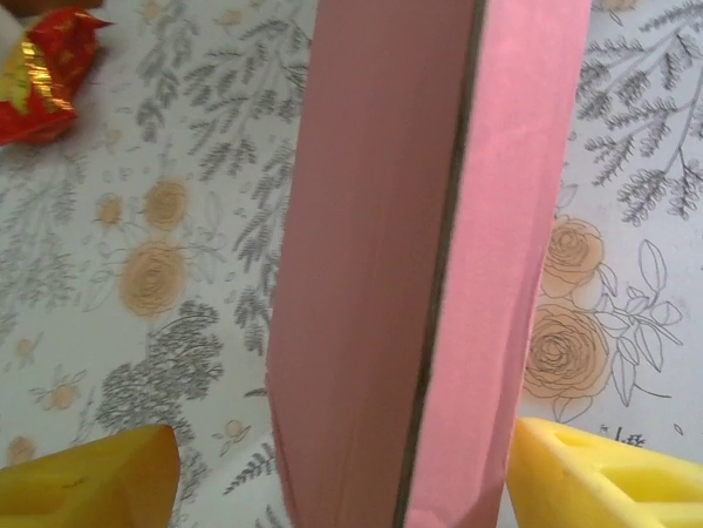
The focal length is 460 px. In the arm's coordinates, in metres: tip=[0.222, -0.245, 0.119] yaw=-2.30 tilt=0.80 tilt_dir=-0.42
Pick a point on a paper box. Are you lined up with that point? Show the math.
Paper box: pixel (470, 94)
Where the gripper would land if lowered vertically: (416, 431)
Error right in the picture ≈ 0.032 m
Error up in the picture ≈ 0.044 m
Picture right, in the arm's axes = (cos(yaw), sin(yaw)) = (cos(-2.30), sin(-2.30)) = (-0.666, -0.746)
Picture up, in the arm's axes = (-sin(yaw), cos(yaw)) = (0.746, -0.666)
Move = error right × picture right + error up × picture up = 0.032 × (-0.666, -0.746) + 0.044 × (0.746, -0.666) = (0.012, -0.053) m
Goal = tip + move = (0.222, -0.245) + (0.012, -0.053) = (0.234, -0.298) m
Length of the move = √(0.012² + (-0.053)²) = 0.054 m
Lined up (within 0.02 m)? 0.054 ≥ 0.02, so no
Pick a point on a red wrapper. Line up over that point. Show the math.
Red wrapper: pixel (38, 83)
Where the gripper would land if lowered vertically: (416, 431)
Error right in the picture ≈ -0.192 m
Error up in the picture ≈ 0.186 m
Picture right, in the arm's axes = (cos(yaw), sin(yaw)) = (cos(-2.30), sin(-2.30)) = (-0.666, -0.746)
Picture up, in the arm's axes = (-sin(yaw), cos(yaw)) = (0.746, -0.666)
Move = error right × picture right + error up × picture up = -0.192 × (-0.666, -0.746) + 0.186 × (0.746, -0.666) = (0.267, 0.019) m
Goal = tip + move = (0.222, -0.245) + (0.267, 0.019) = (0.489, -0.226) m
Length of the move = √(0.267² + 0.019²) = 0.268 m
Already lined up (within 0.02 m)? 0.268 ≥ 0.02, so no
